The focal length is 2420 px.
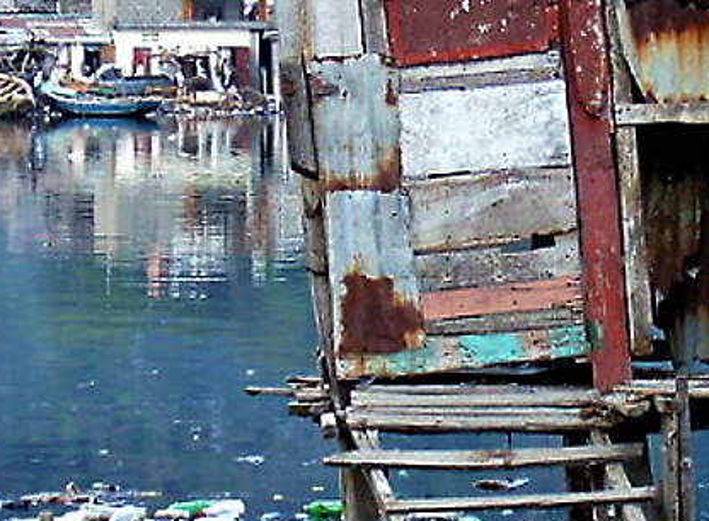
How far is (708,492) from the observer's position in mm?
14398

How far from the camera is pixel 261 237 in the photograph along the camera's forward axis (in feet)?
98.1

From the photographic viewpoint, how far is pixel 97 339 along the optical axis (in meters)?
21.1

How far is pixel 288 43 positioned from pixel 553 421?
2.10 m

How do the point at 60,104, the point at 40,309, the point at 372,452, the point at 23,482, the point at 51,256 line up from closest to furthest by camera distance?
the point at 372,452 < the point at 23,482 < the point at 40,309 < the point at 51,256 < the point at 60,104

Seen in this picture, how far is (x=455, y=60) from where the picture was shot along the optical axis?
11.2 m

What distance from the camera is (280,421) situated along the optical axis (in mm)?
16868

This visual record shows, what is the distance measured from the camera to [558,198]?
1124 cm

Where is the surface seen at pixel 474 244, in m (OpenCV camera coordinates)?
(0.56, -0.08, 11.26)

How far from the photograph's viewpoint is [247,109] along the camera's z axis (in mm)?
69261

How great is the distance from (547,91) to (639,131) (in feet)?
4.27

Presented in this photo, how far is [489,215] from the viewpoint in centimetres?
1125

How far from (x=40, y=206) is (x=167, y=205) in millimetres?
1840

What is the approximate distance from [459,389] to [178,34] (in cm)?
6469

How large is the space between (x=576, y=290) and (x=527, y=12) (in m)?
1.31

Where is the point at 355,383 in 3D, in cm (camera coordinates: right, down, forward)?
(0, 58, 1138)

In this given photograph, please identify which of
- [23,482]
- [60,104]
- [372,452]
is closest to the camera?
[372,452]

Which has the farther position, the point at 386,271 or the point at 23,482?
the point at 23,482

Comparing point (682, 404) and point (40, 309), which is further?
point (40, 309)

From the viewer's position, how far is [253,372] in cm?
1914

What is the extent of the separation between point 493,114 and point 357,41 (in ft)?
2.37

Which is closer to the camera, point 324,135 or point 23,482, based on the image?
point 324,135

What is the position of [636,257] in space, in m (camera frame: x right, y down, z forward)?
(1.32, -0.01, 11.33)
